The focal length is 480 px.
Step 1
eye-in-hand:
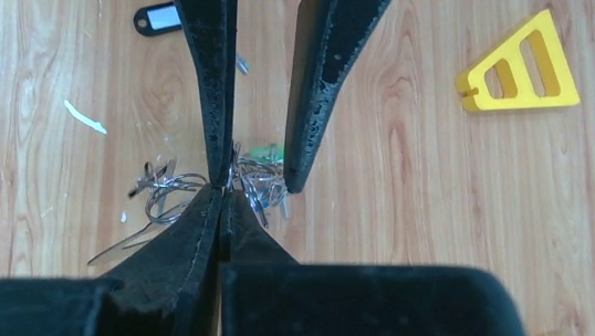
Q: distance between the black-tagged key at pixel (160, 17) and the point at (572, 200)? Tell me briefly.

roughly 42.4 cm

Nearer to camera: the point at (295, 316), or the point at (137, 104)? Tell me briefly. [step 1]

The nearer one is the point at (295, 316).

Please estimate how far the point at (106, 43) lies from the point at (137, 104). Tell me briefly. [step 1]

I'd say 4.7 cm.

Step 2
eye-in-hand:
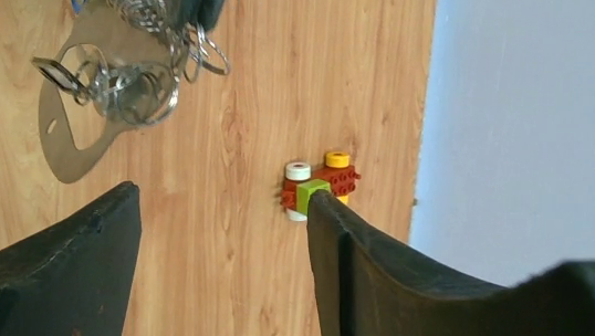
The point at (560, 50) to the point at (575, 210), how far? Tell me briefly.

About 19.2 cm apart.

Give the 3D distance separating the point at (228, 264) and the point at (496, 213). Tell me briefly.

About 38.0 cm apart.

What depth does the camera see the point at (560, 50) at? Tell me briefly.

59.0 cm from the camera.

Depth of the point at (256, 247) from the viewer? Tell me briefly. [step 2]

The point at (256, 247) sits about 53.7 cm away.

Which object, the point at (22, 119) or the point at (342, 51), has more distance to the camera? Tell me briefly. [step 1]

The point at (22, 119) lies farther out.

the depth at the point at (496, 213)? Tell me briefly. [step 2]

I'd estimate 67.7 cm.

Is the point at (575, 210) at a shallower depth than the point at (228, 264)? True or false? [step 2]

false

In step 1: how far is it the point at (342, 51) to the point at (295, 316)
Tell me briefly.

Roughly 8.0 cm in a straight line.

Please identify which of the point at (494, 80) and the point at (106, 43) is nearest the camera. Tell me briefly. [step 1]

Going with the point at (106, 43).

